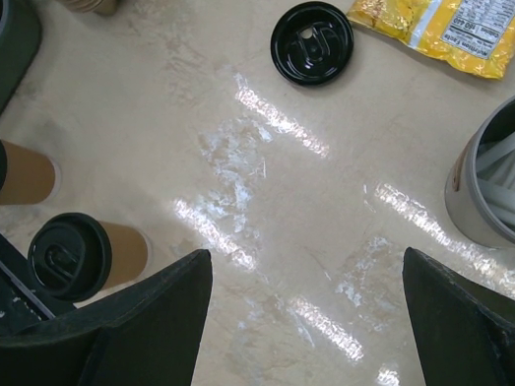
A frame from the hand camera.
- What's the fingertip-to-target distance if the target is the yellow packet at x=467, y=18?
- Approximately 0.338 m
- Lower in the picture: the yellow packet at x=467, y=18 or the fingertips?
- The fingertips
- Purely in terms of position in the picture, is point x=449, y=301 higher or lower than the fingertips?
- Lower
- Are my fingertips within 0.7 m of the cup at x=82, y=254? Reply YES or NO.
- YES
